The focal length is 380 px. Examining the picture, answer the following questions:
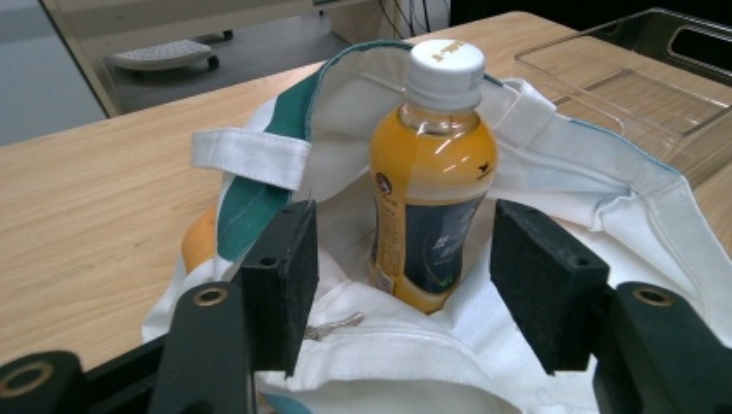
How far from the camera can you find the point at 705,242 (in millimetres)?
224

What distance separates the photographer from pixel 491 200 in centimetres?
26.8

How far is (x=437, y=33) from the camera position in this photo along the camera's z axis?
589 millimetres

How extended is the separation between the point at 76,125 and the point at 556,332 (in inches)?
60.10

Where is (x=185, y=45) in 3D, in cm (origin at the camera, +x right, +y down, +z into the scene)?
(-82.0, -73.2, 168.4)

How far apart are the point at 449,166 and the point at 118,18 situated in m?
1.37

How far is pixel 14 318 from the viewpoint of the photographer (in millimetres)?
245

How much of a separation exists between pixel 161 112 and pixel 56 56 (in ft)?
3.23

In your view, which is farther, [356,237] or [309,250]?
[356,237]

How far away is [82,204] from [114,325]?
13.7 cm

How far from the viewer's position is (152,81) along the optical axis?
1675mm

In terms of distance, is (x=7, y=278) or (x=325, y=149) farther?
(x=7, y=278)

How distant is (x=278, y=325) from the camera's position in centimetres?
7.3

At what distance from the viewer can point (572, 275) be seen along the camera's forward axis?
68 mm

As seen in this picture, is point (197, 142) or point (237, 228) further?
point (197, 142)

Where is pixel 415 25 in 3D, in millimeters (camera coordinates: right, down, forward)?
(231, -872, 1783)

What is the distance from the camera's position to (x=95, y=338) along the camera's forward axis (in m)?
0.23
